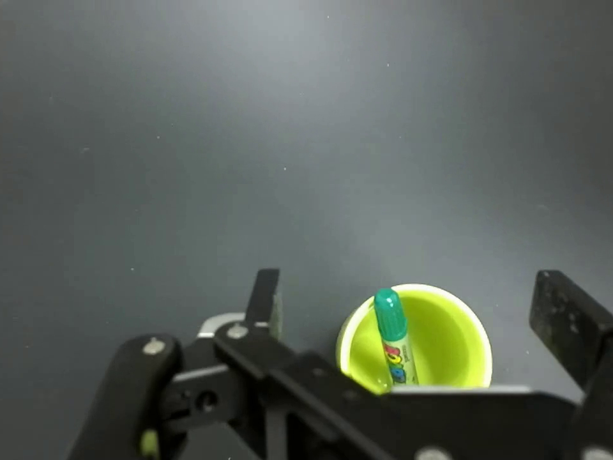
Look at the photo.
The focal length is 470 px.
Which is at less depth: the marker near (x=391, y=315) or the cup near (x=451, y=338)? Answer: The marker
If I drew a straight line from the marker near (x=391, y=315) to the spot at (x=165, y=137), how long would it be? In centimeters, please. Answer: 25.1 cm
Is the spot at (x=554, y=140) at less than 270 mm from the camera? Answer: No
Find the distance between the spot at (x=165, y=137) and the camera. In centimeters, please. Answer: 40.0 cm
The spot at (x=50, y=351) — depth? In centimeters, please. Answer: 36.2 cm
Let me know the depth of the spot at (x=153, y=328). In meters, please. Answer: 0.364 m
